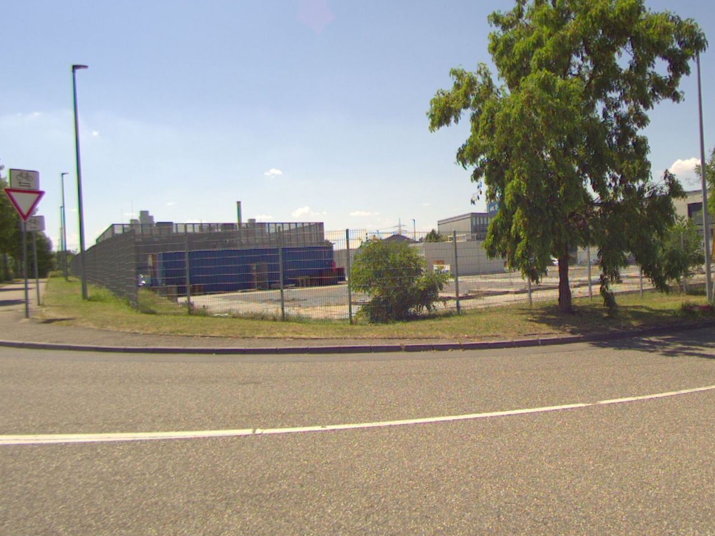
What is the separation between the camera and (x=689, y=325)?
1181cm

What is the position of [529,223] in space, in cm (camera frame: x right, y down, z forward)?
(353, -89, 1107)

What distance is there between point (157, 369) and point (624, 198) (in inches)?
380

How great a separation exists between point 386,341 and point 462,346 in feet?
4.79

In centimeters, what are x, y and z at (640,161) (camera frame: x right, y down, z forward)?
(697, -252, 1293)

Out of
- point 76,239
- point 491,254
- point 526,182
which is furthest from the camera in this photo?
point 76,239

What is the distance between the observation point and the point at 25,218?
557 inches

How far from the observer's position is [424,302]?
1347 centimetres

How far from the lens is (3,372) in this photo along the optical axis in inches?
362

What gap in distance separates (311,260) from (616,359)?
3532 cm

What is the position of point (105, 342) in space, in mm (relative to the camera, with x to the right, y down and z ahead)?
(-4815, 1372, 11496)

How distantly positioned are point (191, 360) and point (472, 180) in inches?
297

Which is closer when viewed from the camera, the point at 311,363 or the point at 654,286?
the point at 311,363

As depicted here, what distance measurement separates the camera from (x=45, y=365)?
9818mm

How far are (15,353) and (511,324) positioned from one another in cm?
955

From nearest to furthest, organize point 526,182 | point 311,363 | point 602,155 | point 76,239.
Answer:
point 311,363, point 526,182, point 602,155, point 76,239

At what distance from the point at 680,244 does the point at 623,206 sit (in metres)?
7.84

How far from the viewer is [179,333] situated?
12410 millimetres

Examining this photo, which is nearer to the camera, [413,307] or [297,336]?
[297,336]

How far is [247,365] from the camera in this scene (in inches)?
361

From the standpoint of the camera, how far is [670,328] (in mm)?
11527

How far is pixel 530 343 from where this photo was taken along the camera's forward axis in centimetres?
993

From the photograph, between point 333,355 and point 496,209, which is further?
point 496,209
